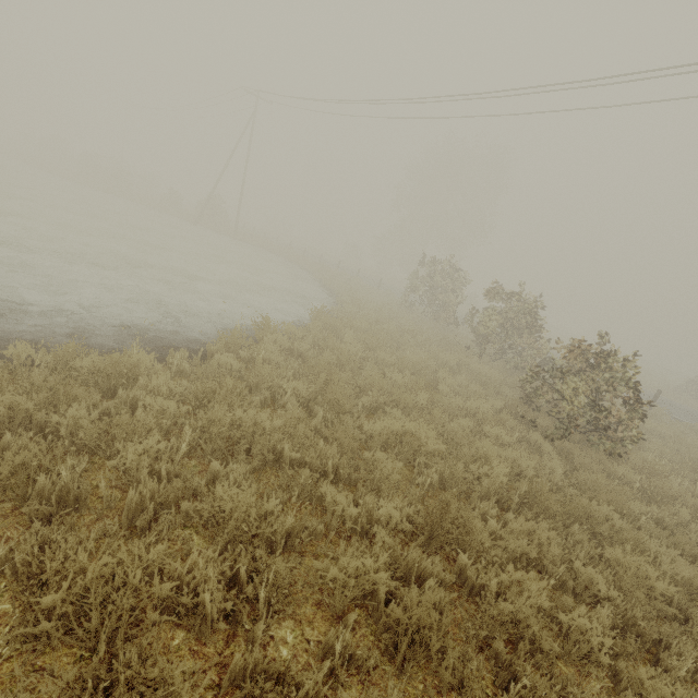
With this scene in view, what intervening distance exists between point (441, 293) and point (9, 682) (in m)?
17.6

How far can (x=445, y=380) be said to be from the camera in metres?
9.73

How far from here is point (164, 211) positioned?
3484cm

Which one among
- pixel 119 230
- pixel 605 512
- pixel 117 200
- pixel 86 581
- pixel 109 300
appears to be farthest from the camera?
pixel 117 200

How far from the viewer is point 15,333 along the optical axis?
218 inches

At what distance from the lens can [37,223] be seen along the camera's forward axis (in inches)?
545

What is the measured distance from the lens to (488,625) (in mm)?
3129

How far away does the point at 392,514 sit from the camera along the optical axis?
3809mm

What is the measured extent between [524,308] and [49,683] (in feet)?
44.1

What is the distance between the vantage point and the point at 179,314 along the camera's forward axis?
29.2 ft

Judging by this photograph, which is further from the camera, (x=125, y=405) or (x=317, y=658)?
(x=125, y=405)

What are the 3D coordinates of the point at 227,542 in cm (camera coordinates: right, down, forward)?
(-108, 172, 310)

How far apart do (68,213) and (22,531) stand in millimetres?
21349

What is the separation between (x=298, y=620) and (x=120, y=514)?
185 cm

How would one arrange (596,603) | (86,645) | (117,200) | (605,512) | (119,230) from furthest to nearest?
(117,200), (119,230), (605,512), (596,603), (86,645)

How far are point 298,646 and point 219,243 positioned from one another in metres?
27.1

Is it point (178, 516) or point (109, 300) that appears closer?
point (178, 516)

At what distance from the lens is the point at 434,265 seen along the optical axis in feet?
62.2

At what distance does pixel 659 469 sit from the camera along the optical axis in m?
7.54

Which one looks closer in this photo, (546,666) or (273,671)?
(273,671)
